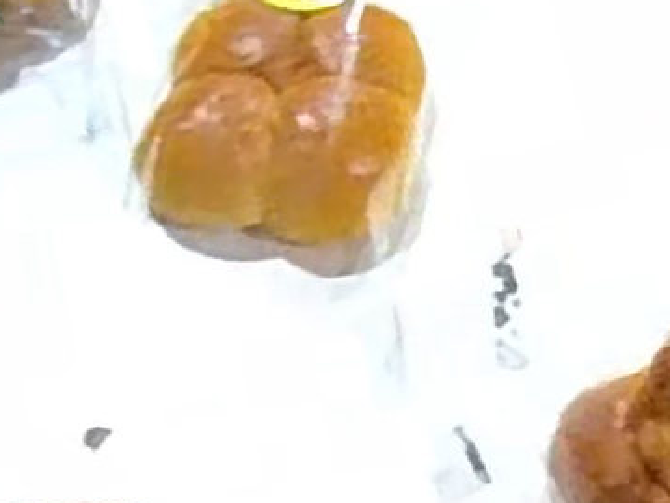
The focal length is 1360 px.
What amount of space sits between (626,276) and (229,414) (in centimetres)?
15.9

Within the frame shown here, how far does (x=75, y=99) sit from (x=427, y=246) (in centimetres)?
16.5

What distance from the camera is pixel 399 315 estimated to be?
52.1cm

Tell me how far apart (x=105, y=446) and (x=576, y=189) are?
0.209 m

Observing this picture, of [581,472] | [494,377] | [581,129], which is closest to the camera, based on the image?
[581,472]

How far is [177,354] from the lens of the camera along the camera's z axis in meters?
0.519

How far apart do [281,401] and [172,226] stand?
3.22 inches

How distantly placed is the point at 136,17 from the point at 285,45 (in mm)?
93

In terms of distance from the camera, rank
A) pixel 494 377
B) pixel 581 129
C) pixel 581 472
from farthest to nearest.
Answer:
pixel 581 129
pixel 494 377
pixel 581 472

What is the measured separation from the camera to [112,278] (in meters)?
0.537

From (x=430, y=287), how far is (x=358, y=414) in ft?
0.194

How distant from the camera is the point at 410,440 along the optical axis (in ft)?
1.613

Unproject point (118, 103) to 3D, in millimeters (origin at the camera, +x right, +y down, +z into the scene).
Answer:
(-91, -63, 578)

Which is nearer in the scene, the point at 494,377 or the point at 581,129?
the point at 494,377

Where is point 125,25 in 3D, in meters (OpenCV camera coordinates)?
(-0.091, -0.099, 0.596)

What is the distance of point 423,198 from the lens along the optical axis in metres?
0.538

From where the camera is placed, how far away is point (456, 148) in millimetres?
553

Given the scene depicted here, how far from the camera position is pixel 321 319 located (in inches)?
20.60

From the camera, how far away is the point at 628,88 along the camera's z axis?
0.570 m

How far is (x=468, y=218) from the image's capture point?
0.537m

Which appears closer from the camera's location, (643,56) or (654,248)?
(654,248)

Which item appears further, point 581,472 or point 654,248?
point 654,248

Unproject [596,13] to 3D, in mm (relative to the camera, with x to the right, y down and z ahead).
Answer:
(115, -104, 593)
